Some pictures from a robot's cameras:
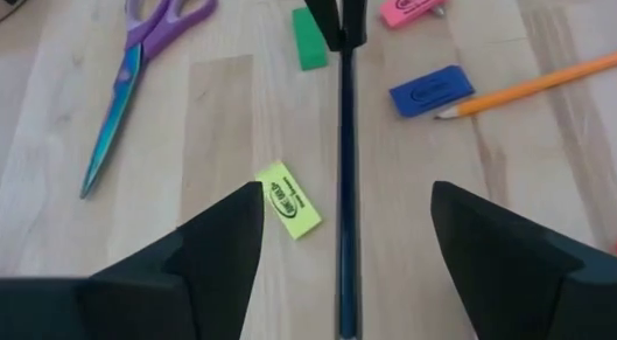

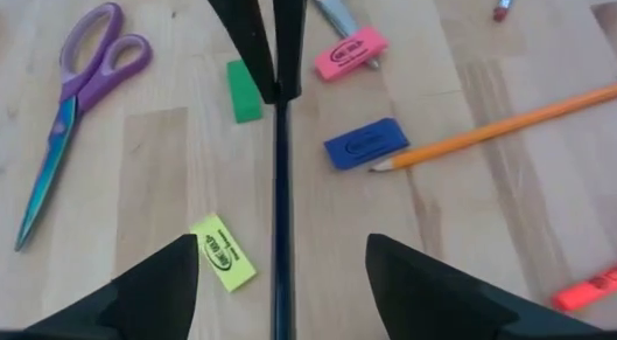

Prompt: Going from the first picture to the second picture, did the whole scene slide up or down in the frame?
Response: down

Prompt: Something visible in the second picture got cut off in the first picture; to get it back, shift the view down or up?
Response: up

